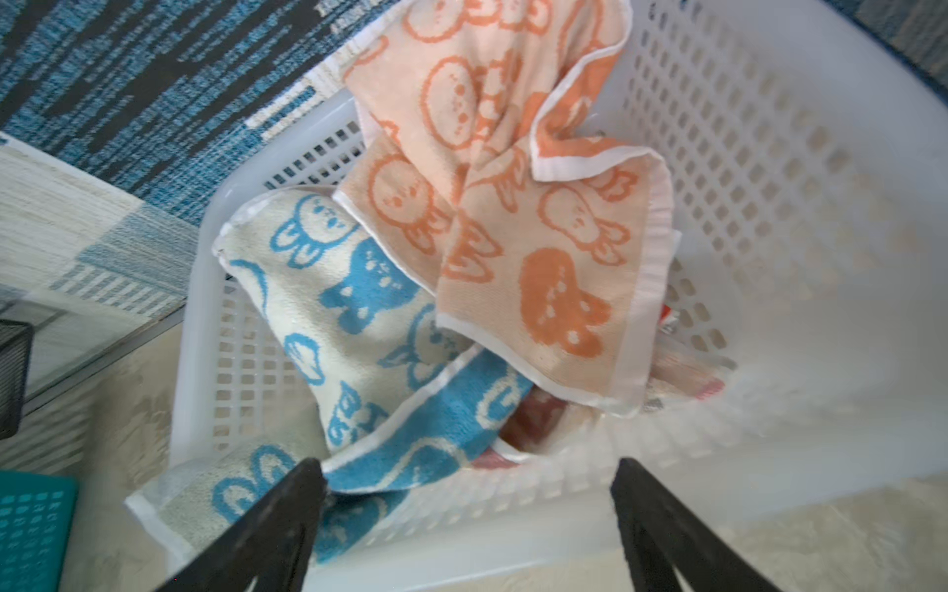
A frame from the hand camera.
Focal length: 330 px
Q: Sharing only one half of the picture, right or left, which half would mostly show the white basket at (795,128)?
1) right 2) left
A: 1) right
Q: If one sentence says the white basket at (795,128) is not left of centre and another says the white basket at (795,128) is not right of centre, which sentence is correct, the second or the first?
1) the first 2) the second
A: 1) the first
